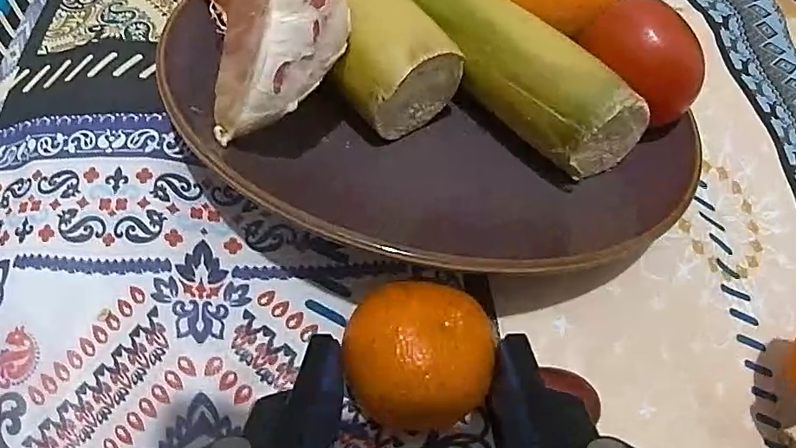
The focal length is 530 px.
Which sits further from the lens, the tomato located at (639,37) or the small orange located at (418,342)? tomato
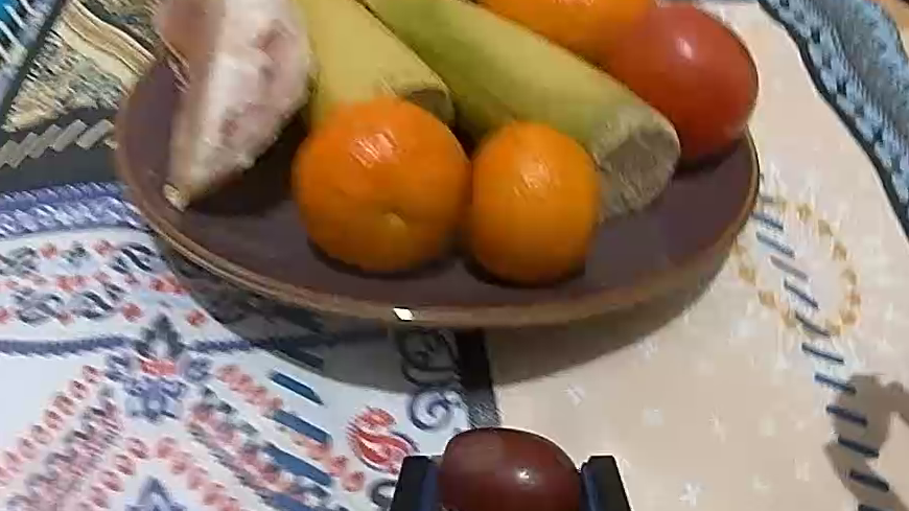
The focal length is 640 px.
Which sits further from the lens, the small orange located at (381,179) or the tomato located at (682,61)? tomato
